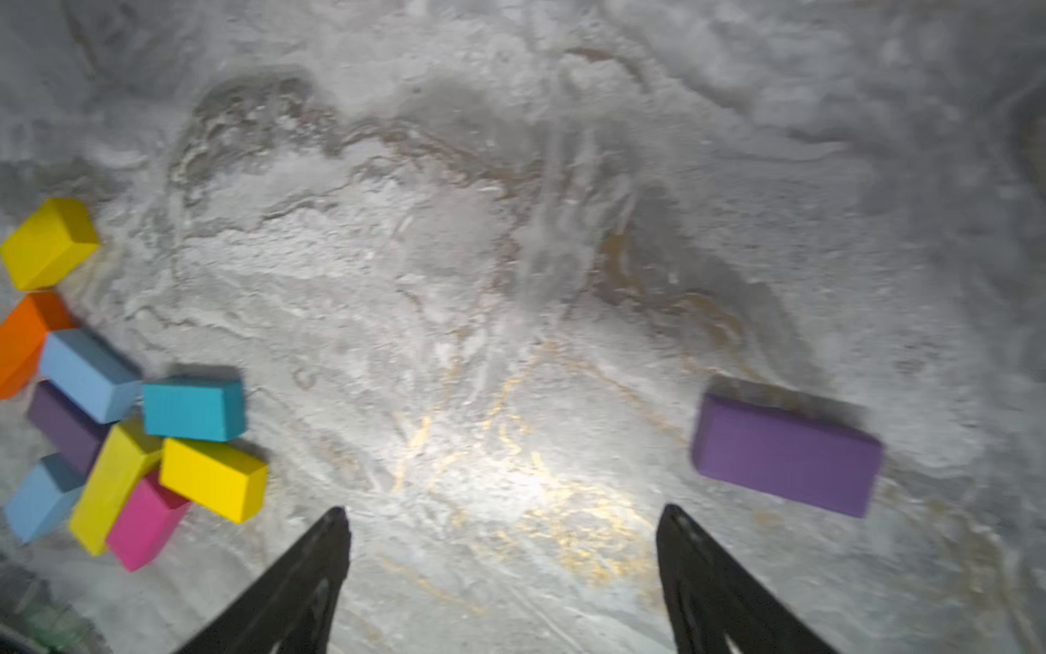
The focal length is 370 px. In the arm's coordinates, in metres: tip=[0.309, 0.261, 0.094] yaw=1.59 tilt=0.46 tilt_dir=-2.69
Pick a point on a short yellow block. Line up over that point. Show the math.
Short yellow block: pixel (212, 473)
Where the gripper would land: (544, 421)
Gap right in the picture ≈ -0.189 m
Gap up in the picture ≈ -0.039 m
Picture right, in the arm's axes = (cos(yaw), sin(yaw)) = (cos(1.59), sin(1.59)) = (-0.019, 1.000)
Picture up, in the arm's axes = (-sin(yaw), cos(yaw)) = (-1.000, -0.019)
Move = gap right * picture right + gap up * picture up = -0.189 * (-0.019, 1.000) + (-0.039) * (-1.000, -0.019) = (0.043, -0.188) m
New position = tip + move = (0.309, 0.261) + (0.043, -0.188) = (0.352, 0.073) m
Length of the move = sqrt(0.043^2 + (-0.188)^2) = 0.193 m
Lined up before the move (within 0.02 m)? 0.193 >= 0.02, so no
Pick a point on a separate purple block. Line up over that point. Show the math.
Separate purple block: pixel (812, 461)
Where the gripper would land: (544, 421)
Gap right in the picture ≈ 0.107 m
Gap up in the picture ≈ -0.003 m
Picture right, in the arm's axes = (cos(yaw), sin(yaw)) = (cos(1.59), sin(1.59)) = (-0.019, 1.000)
Picture up, in the arm's axes = (-sin(yaw), cos(yaw)) = (-1.000, -0.019)
Move = gap right * picture right + gap up * picture up = 0.107 * (-0.019, 1.000) + (-0.003) * (-1.000, -0.019) = (0.001, 0.107) m
New position = tip + move = (0.309, 0.261) + (0.001, 0.107) = (0.310, 0.368) m
Length of the move = sqrt(0.001^2 + 0.107^2) = 0.107 m
Lined up before the move (within 0.02 m)? 0.107 >= 0.02, so no
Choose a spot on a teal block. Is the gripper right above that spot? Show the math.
Teal block: pixel (194, 407)
Where the gripper would land: (544, 421)
Gap right in the picture ≈ -0.198 m
Gap up in the picture ≈ -0.004 m
Picture right, in the arm's axes = (cos(yaw), sin(yaw)) = (cos(1.59), sin(1.59)) = (-0.019, 1.000)
Picture up, in the arm's axes = (-sin(yaw), cos(yaw)) = (-1.000, -0.019)
Move = gap right * picture right + gap up * picture up = -0.198 * (-0.019, 1.000) + (-0.004) * (-1.000, -0.019) = (0.008, -0.198) m
New position = tip + move = (0.309, 0.261) + (0.008, -0.198) = (0.317, 0.063) m
Length of the move = sqrt(0.008^2 + (-0.198)^2) = 0.198 m
Lined up (within 0.02 m)? 0.198 >= 0.02, so no
